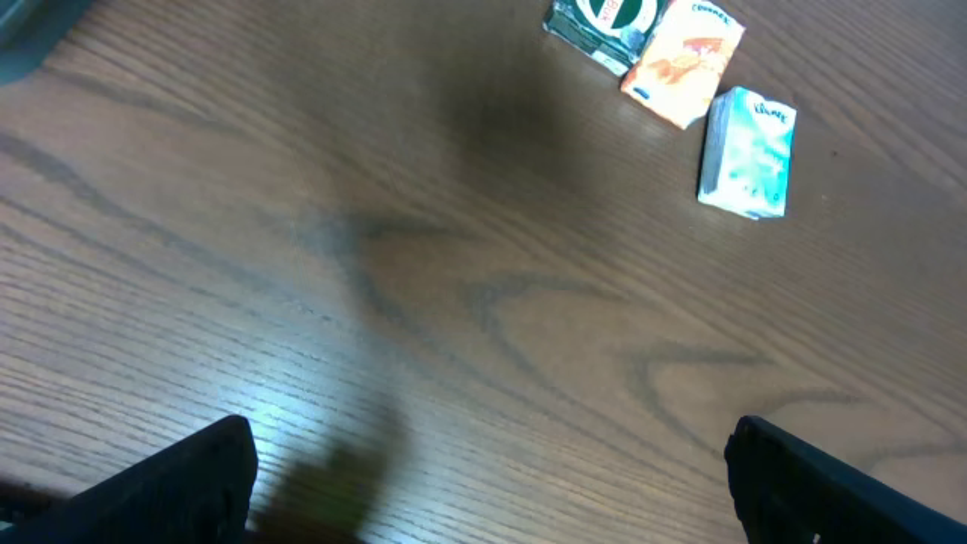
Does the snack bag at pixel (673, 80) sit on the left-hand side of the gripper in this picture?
nope
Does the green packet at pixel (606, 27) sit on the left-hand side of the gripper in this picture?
nope
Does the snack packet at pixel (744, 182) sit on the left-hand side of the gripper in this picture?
nope
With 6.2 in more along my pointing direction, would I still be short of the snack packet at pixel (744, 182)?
yep
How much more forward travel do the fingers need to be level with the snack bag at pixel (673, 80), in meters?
approximately 0.248 m
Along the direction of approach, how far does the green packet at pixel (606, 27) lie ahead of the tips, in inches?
approximately 10.1 in
